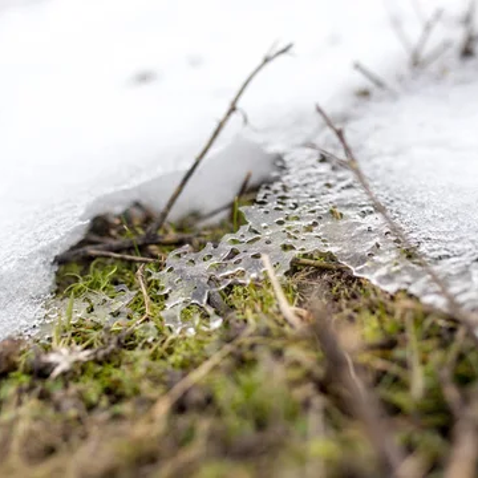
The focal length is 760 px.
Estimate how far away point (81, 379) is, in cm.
26.5
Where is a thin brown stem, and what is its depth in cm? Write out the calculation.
Pixel: (213, 140)
Endpoints: (146, 235), (288, 44)
Span in pixels = √((288 − 146)² + (235 − 44)²) = 238 px
Real span ≈ 10.5 cm
Depth = focal length × real span / span in pixels = 760 × 10.5 / 238 = 33.5 cm
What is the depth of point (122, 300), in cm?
30.5
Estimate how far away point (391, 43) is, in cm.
46.0
